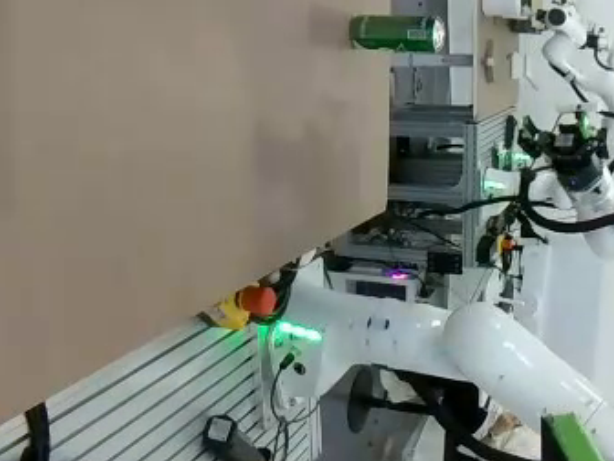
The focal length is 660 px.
Pixel <574, 289> — depth? 3260 mm.
Determine whether the green can at <397, 33> is positioned at a distance of less than 410 mm from the camera. Return a boolean. False
Is pixel <165, 240> nearer than 1000 mm to the camera or not? Return a boolean. True
What's the distance between the green can at <397, 33> and pixel <167, 19>? 450 mm.
depth from camera for pixel <421, 337> 1047 mm.
Which has more distance from the camera: pixel <52, 139> or pixel <136, 50>? Pixel <136, 50>.
Which has the lower depth value, pixel <167, 19> or pixel <83, 64>? Pixel <83, 64>.
